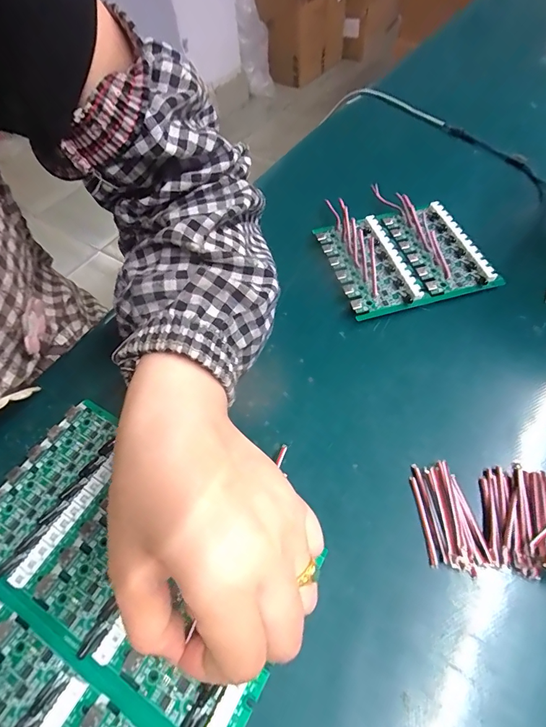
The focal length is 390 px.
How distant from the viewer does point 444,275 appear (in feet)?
1.009

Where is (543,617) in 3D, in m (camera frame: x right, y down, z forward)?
(0.138, 0.129, 0.197)

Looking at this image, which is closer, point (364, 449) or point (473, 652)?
point (473, 652)

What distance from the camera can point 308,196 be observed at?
62.7 centimetres

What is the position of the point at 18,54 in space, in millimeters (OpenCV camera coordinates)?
(-116, -142, 177)

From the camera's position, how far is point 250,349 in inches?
9.45

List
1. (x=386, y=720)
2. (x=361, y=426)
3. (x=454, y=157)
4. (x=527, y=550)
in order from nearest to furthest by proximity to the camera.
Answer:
1. (x=386, y=720)
2. (x=527, y=550)
3. (x=361, y=426)
4. (x=454, y=157)

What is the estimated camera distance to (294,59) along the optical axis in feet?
6.089

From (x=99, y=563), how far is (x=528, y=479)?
0.247 metres

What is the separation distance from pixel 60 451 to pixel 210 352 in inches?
5.17

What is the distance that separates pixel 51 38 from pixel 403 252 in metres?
0.263

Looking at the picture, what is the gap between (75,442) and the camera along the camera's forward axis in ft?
0.829

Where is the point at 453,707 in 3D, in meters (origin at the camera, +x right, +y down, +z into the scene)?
(0.084, 0.160, 0.180)

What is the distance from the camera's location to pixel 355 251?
0.324 meters

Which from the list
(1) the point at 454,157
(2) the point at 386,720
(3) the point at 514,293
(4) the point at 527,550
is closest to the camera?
(2) the point at 386,720

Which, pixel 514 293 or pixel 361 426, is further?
pixel 514 293

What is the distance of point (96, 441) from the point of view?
25.2 cm

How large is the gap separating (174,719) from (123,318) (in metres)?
0.201

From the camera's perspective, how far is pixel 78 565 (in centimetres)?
21.5

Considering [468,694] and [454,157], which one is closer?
[468,694]

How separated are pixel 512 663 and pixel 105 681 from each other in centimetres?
19.7

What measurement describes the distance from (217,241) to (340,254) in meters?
0.122

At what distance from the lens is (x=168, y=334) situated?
7.78 inches
